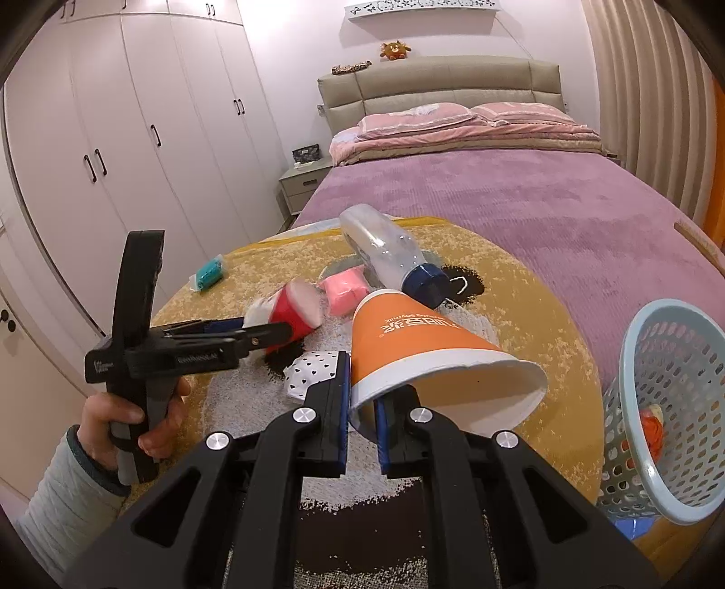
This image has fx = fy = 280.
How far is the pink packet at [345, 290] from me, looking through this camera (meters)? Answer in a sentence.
The estimated depth of the pink packet at [345, 290] from the camera is 0.268 meters.

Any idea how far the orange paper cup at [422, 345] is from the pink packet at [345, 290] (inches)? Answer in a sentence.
Taking depth into account, the orange paper cup at [422, 345] and the pink packet at [345, 290] are 6.7 inches apart.

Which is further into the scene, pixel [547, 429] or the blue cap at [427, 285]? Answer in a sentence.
Of pixel [547, 429] and the blue cap at [427, 285], the one farther from the camera is the blue cap at [427, 285].

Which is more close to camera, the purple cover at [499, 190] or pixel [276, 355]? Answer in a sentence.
Comparing the purple cover at [499, 190] and pixel [276, 355], the smaller distance from the camera belongs to pixel [276, 355].

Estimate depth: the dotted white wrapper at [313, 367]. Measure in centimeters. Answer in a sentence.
From where the picture was taken, the dotted white wrapper at [313, 367] is about 21.1 centimeters away.

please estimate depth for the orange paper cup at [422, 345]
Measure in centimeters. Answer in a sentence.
Relative to the camera, the orange paper cup at [422, 345] sits at a depth of 10.3 centimeters.

